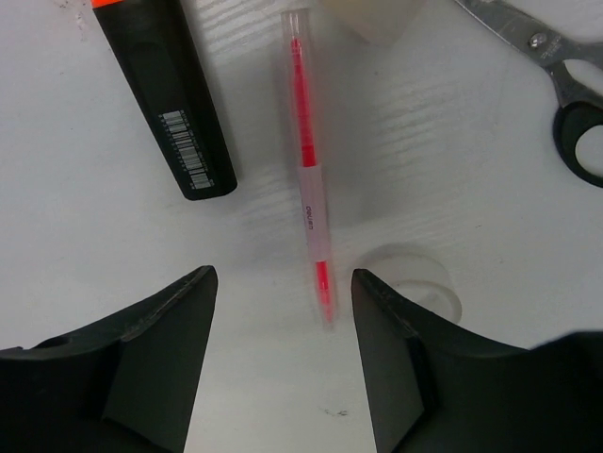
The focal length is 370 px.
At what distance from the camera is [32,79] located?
138mm

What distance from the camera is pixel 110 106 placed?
5.61 inches

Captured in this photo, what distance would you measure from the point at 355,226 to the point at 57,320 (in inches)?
7.31

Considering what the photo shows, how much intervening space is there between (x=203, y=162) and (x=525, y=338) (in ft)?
0.649

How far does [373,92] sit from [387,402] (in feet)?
0.340

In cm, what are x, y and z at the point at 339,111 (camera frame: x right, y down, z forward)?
(1.6, -4.6, 14.0)

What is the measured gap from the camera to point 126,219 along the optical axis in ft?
0.569

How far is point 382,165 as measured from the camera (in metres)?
0.151

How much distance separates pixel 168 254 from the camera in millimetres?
185

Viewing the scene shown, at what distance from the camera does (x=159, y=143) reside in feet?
0.456

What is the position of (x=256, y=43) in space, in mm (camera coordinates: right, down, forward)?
(-14, -65, 127)

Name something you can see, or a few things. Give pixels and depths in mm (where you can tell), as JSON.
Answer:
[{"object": "black-bodied orange highlighter", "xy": [171, 109], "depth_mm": 129}, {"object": "thin pink pen", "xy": [310, 188], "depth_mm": 159}, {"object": "clear tape ring", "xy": [419, 288]}, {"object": "scissors", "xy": [565, 86], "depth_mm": 129}]

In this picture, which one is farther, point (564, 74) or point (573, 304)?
point (573, 304)

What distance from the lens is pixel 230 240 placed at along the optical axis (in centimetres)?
17.8

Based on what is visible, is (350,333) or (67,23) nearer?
(67,23)

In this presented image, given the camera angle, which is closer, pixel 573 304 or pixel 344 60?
pixel 344 60

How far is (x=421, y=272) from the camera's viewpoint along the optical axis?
17.9cm

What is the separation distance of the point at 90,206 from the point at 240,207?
0.232 feet
